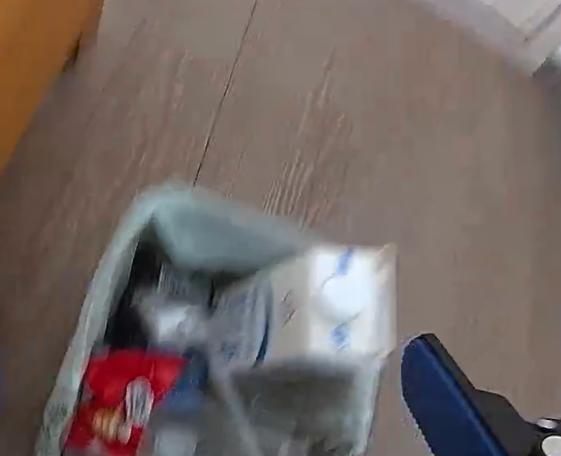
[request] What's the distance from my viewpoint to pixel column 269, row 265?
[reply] 380 millimetres
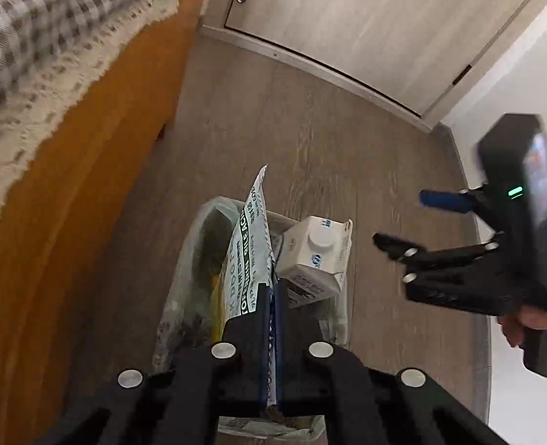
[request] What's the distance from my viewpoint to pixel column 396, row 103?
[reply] 965 millimetres
